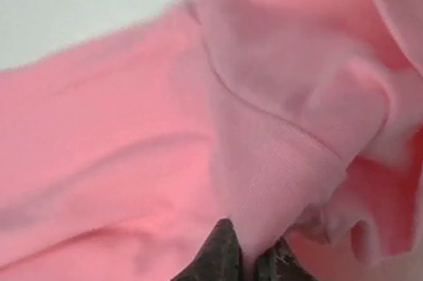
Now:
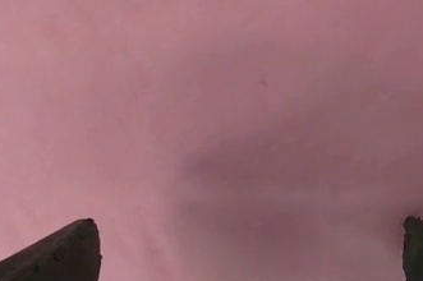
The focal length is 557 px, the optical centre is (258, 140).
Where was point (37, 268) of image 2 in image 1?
on the gripper
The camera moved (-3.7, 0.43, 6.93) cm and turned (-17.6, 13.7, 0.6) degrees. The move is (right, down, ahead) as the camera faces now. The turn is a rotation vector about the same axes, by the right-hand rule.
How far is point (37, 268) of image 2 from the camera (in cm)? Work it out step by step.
Same point in image 1: it moves with the camera, so can't triangulate
Estimated depth ≈ 10.5 cm
